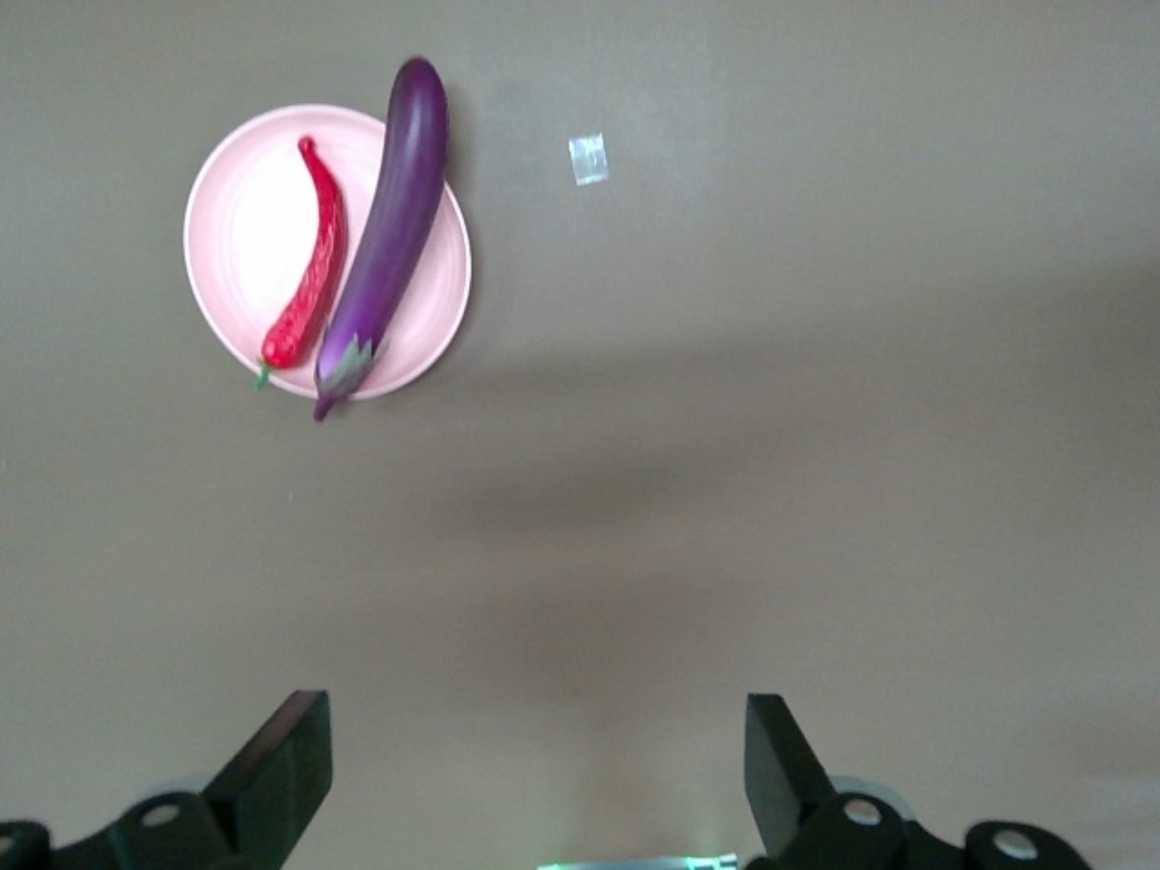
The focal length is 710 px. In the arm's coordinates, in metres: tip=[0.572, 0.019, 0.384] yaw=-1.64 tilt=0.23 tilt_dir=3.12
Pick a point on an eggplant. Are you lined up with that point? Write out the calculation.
Eggplant: pixel (408, 191)
Spot straight below the gripper: (565, 363)
Error right in the image ≈ -0.094 m
Error up in the image ≈ 0.126 m
Image right, in the arm's axes = (cos(yaw), sin(yaw)) = (cos(-1.64), sin(-1.64)) = (-0.069, -0.998)
Image up, in the arm's axes = (-sin(yaw), cos(yaw)) = (0.998, -0.069)
Move = error right × image right + error up × image up = -0.094 × (-0.069, -0.998) + 0.126 × (0.998, -0.069) = (0.132, 0.085) m
New position = tip + move = (0.572, 0.019) + (0.132, 0.085) = (0.704, 0.104) m
Length of the move = √(0.132² + 0.085²) = 0.157 m
Lined up (within 0.02 m)? 0.157 ≥ 0.02, so no
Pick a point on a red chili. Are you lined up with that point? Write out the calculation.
Red chili: pixel (296, 330)
Spot straight below the gripper: (565, 363)
Error right in the image ≈ -0.188 m
Error up in the image ≈ 0.036 m
Image right, in the arm's axes = (cos(yaw), sin(yaw)) = (cos(-1.64), sin(-1.64)) = (-0.069, -0.998)
Image up, in the arm's axes = (-sin(yaw), cos(yaw)) = (0.998, -0.069)
Move = error right × image right + error up × image up = -0.188 × (-0.069, -0.998) + 0.036 × (0.998, -0.069) = (0.049, 0.185) m
New position = tip + move = (0.572, 0.019) + (0.049, 0.185) = (0.621, 0.204) m
Length of the move = √(0.049² + 0.185²) = 0.191 m
Lined up (within 0.02 m)? 0.191 ≥ 0.02, so no
